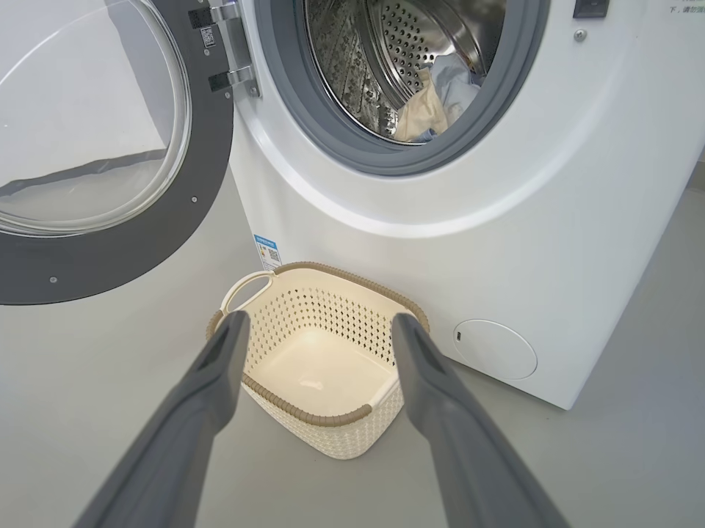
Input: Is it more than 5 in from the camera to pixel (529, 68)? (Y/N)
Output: Y.
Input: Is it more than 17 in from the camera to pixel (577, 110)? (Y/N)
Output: N.
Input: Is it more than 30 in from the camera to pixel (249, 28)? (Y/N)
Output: N.
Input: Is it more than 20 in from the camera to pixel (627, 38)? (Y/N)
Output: N.
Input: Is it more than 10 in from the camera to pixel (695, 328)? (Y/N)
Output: Y.
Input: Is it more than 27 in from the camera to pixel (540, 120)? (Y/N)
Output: N.
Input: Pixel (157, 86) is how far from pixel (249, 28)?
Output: 5.2 in.
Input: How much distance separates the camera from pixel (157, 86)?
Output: 15.2 in.
